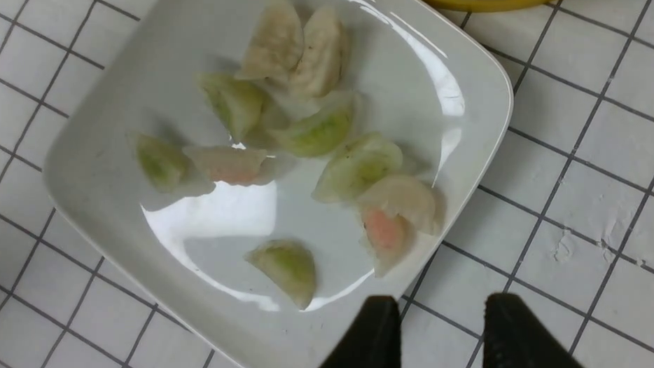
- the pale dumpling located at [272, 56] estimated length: 51 millimeters
